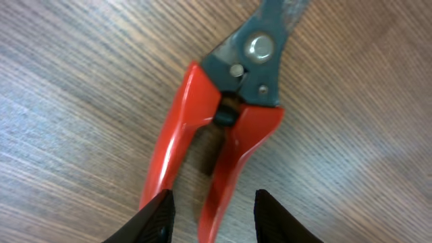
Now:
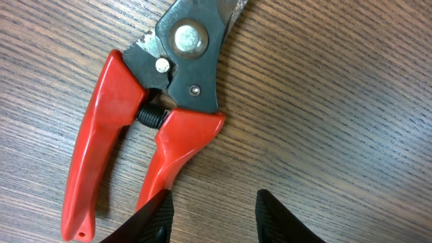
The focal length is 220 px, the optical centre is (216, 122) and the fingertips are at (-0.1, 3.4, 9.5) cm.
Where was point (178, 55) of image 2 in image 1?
[250, 60]
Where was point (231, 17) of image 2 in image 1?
[289, 28]
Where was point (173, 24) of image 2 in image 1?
[247, 36]
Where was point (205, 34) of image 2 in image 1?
[272, 43]
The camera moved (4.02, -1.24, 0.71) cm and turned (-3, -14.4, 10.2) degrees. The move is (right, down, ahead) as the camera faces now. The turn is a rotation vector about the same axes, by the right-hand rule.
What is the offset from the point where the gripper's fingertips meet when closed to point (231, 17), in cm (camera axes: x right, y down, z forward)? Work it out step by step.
In image 1: (289, 28)
Lens distortion: small
With the camera's turn undone = (289, 28) rotated by (3, 14.4, -10.2) degrees = (338, -17)
Disparity in x = 338 - 231 = 107 px
Pixels from centre = 338 - 216 = 122 px
Depth = (focal length × move right - pixels from centre × move ahead) / disparity = (220 × 4.02 - 122 × 0.71) / 107 = (884.4 - 86.62) / 107 = 797.78 / 107 = 7.5 cm
Right of the camera = (x - centre x) × depth / focal length = (231 - 216) × 7.5 / 220 = 0.5 cm
Down from the camera = (y - centre y) × depth / focal length = (17 - 122) × 7.5 / 220 = -3.6 cm
From the fingertips = (right, down, depth) - fingertips = (0.5, -3.6, 7.5) - (-0.1, 3.4, 9.5) = (0.6, -7.0, -2.0) cm
Would closing now pinch that exact spot? no
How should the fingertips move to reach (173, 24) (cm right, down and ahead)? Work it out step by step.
In image 1: (247, 36)
Lens distortion: small
With the camera's turn undone = (247, 36) rotated by (3, 14.4, -10.2) degrees = (289, 7)
Disparity in x = 289 - 173 = 116 px
Pixels from centre = 289 - 216 = 73 px
Depth = (focal length × move right - pixels from centre × move ahead) / disparity = (220 × 4.02 - 73 × 0.71) / 116 = (884.4 - 51.83) / 116 = 832.57 / 116 = 7.2 cm
Right of the camera = (x - centre x) × depth / focal length = (173 - 216) × 7.2 / 220 = -1.4 cm
Down from the camera = (y - centre y) × depth / focal length = (24 - 122) × 7.2 / 220 = -3.2 cm
From the fingertips = (right, down, depth) - fingertips = (-1.4, -3.2, 7.2) - (-0.1, 3.4, 9.5) = (-1.3, -6.6, -2.3) cm
Would closing now pinch that exact spot? no
